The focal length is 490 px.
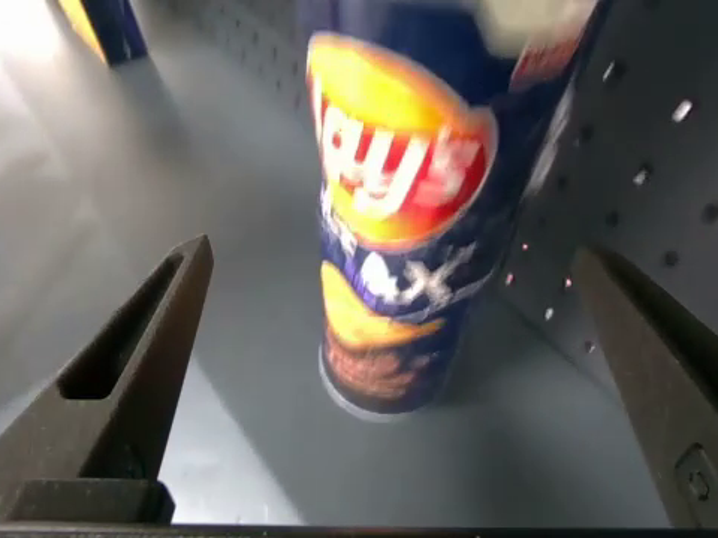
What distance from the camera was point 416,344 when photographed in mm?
161

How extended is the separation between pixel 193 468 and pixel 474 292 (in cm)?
15.5

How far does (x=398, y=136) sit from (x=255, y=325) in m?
0.186

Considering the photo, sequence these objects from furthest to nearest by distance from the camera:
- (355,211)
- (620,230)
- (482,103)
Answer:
(620,230)
(355,211)
(482,103)

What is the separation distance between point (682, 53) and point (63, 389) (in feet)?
0.577

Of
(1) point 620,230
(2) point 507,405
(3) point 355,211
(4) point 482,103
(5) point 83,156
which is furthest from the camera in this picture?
(5) point 83,156

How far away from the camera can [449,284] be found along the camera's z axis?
131 millimetres

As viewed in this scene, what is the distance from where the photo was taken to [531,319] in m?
0.259

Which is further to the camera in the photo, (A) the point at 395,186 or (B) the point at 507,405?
(B) the point at 507,405

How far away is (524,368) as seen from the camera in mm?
248

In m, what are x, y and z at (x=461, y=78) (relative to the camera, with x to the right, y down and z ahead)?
(0.017, -0.032, 0.082)

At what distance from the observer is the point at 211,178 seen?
0.321 meters

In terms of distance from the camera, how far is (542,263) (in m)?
0.233

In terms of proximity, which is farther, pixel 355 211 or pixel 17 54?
pixel 17 54

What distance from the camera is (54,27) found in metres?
0.421

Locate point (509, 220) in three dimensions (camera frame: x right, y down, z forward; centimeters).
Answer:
(3.7, -1.2, 12.0)

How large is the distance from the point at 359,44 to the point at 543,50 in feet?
0.100

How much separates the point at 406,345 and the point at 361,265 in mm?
43

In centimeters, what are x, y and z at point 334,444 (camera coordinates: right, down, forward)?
(-1.1, 8.1, 22.5)

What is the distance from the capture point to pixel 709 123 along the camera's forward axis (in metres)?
0.144

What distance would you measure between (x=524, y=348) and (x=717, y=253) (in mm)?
109

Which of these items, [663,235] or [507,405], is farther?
[507,405]

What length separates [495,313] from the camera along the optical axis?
0.266 meters
